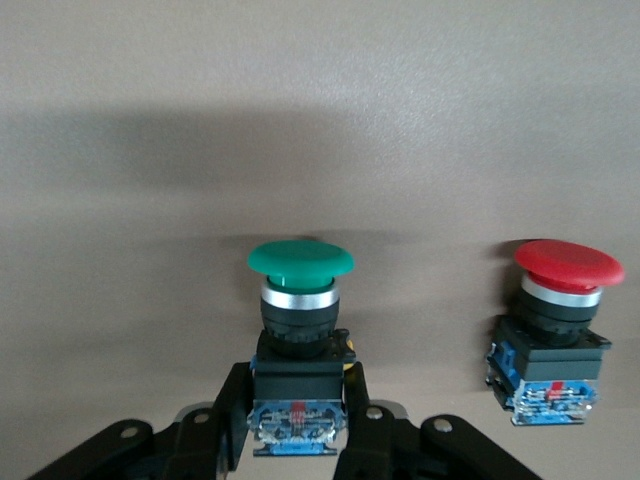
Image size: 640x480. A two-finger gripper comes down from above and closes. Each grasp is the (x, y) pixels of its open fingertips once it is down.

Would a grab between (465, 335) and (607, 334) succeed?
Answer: Yes

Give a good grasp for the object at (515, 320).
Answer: [[473, 326], [603, 323]]

